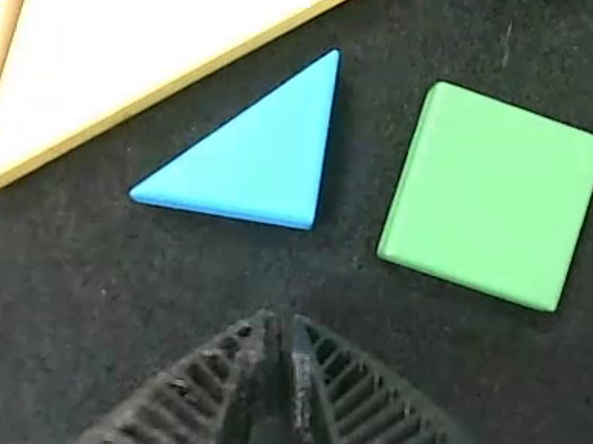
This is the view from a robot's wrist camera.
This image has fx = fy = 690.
> Someone faces the lens and wants the green square. Starting from the blue triangle, which way should they reach, their left or right?
Left.
> Suppose the green square gets packed so it sits right over the blue triangle. In the photo, does the green square move right or left?
Left.
